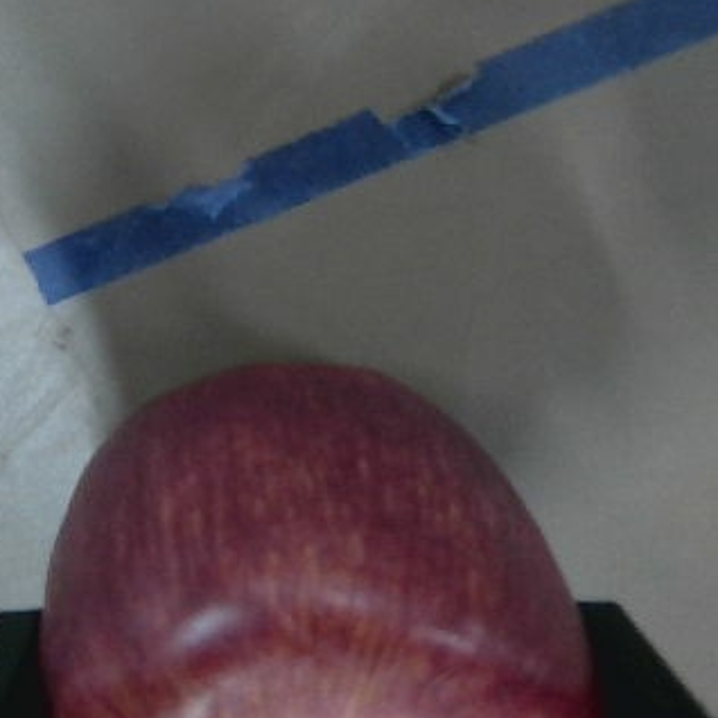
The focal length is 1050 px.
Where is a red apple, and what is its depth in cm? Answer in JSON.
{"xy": [312, 608], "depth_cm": 11.7}
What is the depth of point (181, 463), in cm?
13.3
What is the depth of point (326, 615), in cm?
11.7
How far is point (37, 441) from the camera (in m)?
0.178
